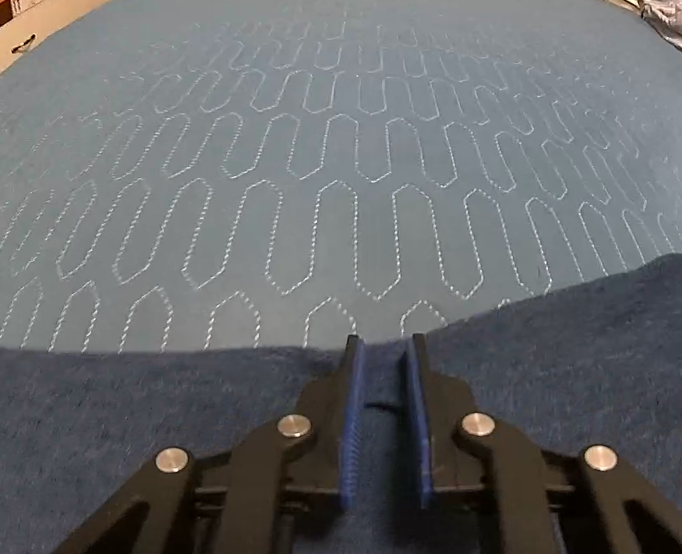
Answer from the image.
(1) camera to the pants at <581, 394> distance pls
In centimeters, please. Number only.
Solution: 12
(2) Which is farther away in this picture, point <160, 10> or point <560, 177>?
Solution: point <160, 10>
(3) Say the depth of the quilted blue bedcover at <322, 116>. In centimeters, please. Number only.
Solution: 22
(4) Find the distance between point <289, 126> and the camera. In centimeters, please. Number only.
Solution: 22
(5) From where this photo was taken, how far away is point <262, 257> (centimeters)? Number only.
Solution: 16
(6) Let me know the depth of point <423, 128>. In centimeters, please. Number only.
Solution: 22
